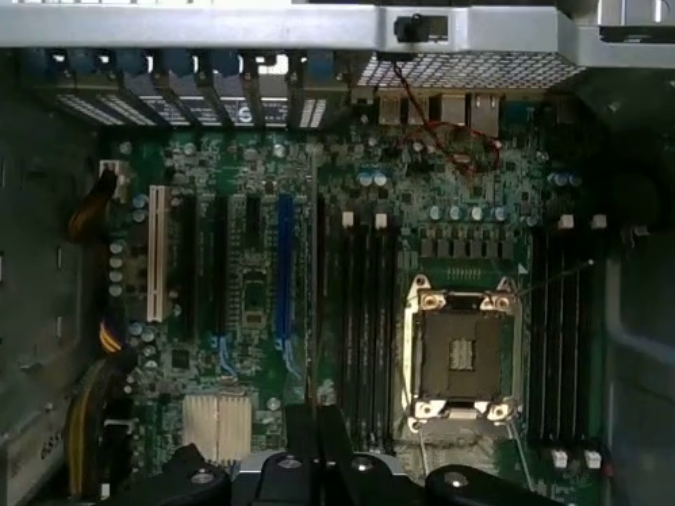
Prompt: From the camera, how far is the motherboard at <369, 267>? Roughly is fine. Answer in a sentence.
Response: Along the camera's viewing axis, the motherboard at <369, 267> is 34 cm out.

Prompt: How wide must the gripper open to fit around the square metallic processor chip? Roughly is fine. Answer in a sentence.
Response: The square metallic processor chip is roughly 5 cm across.

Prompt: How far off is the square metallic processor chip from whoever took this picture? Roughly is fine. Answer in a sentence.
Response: Along the camera's viewing axis, the square metallic processor chip is 34 cm out.

